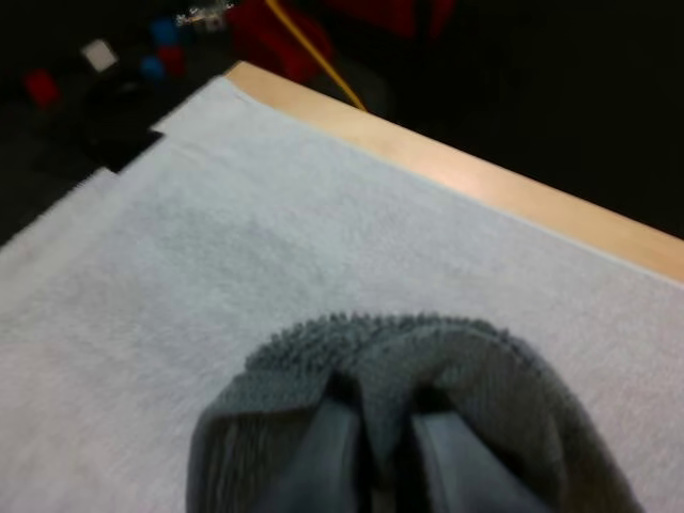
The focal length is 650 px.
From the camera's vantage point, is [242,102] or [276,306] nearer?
[276,306]

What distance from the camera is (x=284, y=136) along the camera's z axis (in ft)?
2.56

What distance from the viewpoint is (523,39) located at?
45.00 inches

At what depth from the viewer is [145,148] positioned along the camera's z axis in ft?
2.54

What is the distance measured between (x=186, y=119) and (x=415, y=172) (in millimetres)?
292

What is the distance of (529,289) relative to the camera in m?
0.62

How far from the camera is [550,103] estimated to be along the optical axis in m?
1.11

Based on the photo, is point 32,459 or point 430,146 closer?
point 32,459

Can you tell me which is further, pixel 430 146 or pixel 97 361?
pixel 430 146

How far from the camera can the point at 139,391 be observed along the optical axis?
556 mm

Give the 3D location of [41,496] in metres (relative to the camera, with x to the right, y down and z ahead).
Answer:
(-0.234, 0.174, 0.497)

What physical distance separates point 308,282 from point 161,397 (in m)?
0.17

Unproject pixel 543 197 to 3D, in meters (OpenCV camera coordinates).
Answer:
(0.210, -0.075, 0.707)

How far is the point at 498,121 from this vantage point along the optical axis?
114.2 centimetres

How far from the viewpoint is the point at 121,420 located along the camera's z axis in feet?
1.77

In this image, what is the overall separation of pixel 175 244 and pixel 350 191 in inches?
7.63

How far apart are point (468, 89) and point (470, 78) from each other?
0.068ft
